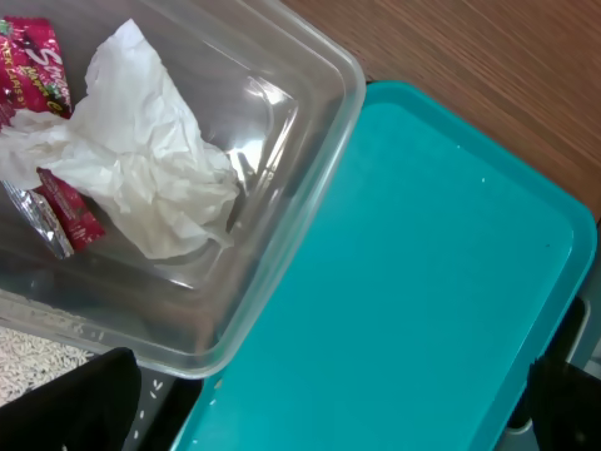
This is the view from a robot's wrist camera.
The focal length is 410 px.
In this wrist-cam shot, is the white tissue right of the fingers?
no
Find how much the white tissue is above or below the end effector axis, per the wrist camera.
0.6 centimetres up
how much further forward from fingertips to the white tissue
16.5 centimetres
